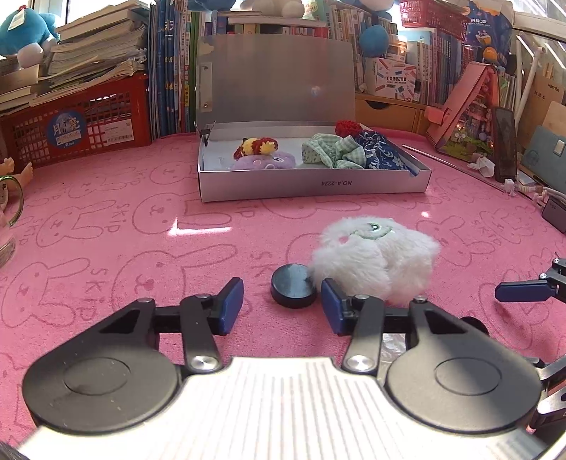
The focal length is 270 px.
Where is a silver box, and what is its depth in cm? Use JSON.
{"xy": [311, 184], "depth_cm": 28.6}
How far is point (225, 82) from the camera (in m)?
0.437
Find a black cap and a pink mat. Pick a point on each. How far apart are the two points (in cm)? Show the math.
Black cap: at (294, 290), depth ≈ 17.2 cm
Pink mat: at (105, 230), depth ≈ 22.4 cm
Offset across the image ≈ 18.9 cm
Depth offset = 22.4 - 17.2 = 5.2 cm
Total distance = √(offset across the image² + depth offset²) = √(18.9² + 5.2²) = 19.6 cm
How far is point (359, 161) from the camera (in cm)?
32.1
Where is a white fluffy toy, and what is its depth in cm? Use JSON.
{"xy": [375, 258], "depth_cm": 16.2}
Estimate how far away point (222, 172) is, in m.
0.258
